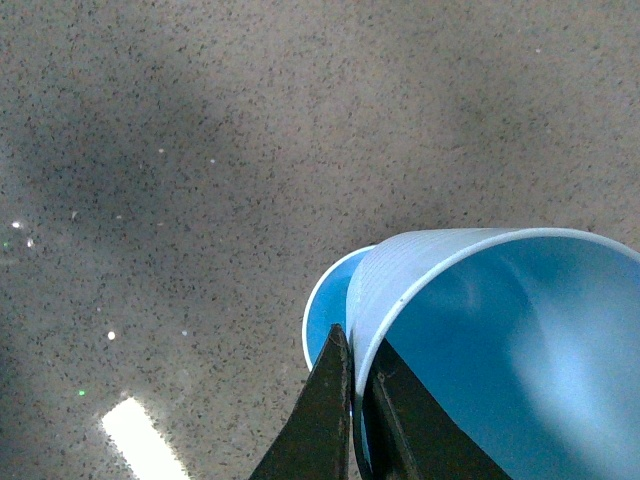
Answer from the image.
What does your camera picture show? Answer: A blue cup is close to the camera at the dark gripper fingers, above a round blue object on a speckled grey surface.
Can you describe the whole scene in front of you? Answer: A shiny light-blue cup fills much of the lower right, with dark gripper fingers at the bottom edge. Partly hidden behind it is a round blue object with a pale rim. The rest is a grey-brown speckled surface, with a bright patch of light at the lower left.
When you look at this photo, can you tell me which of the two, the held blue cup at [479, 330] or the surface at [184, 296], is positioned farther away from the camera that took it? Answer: Checking the held blue cup at [479, 330] against the surface at [184, 296], the farther from the camera turns out to be the surface at [184, 296].
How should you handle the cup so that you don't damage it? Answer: Grip gently and keep it steady.
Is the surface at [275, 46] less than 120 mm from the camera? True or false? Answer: False.
